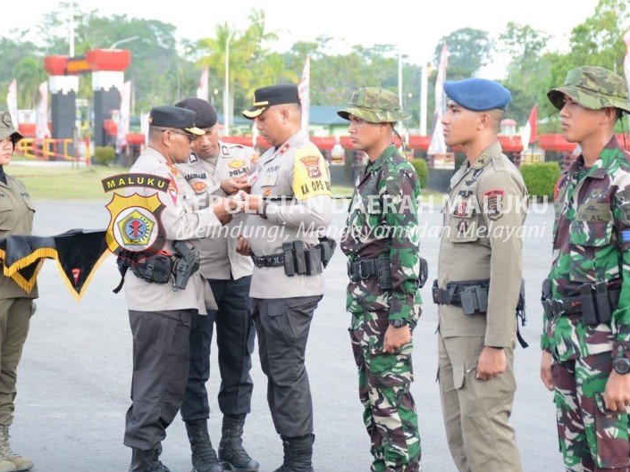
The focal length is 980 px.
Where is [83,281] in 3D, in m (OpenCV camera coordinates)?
(-1.27, 0.25, 5.36)

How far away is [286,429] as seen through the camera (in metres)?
4.95

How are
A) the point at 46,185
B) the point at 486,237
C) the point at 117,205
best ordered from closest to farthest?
the point at 486,237
the point at 117,205
the point at 46,185

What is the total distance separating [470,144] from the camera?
4.19m

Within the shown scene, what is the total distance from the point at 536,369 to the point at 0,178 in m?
4.27

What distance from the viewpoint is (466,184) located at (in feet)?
13.6

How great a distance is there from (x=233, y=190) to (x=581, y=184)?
6.86ft

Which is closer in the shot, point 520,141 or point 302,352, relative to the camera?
point 302,352

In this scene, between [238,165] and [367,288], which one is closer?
[367,288]

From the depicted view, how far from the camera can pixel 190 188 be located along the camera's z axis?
5703 millimetres

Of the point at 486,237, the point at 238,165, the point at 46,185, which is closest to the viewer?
the point at 486,237

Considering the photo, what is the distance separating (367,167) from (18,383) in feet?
11.4

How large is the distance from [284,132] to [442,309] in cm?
144

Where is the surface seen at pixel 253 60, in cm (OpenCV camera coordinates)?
(-468, -1336, 7396)

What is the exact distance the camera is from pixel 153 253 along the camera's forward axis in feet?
15.9

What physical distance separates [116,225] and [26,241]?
0.60 metres

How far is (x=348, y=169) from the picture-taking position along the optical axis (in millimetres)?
34705

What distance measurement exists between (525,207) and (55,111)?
189ft

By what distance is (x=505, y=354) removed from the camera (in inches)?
157

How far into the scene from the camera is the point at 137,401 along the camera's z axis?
486 centimetres

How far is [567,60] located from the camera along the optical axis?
47.4 meters

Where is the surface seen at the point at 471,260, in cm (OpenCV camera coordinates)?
(66, 10, 412)

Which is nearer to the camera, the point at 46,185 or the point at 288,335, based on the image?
the point at 288,335
